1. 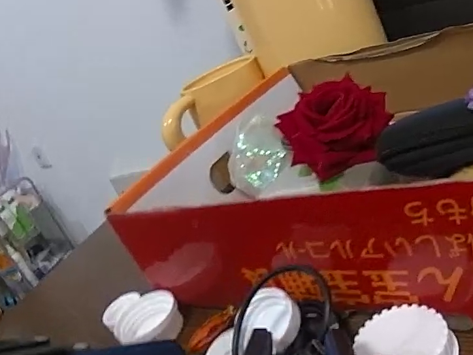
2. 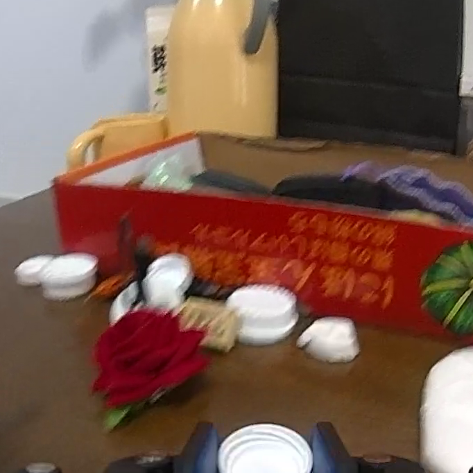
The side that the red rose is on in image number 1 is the right.
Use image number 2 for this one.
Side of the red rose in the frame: left.
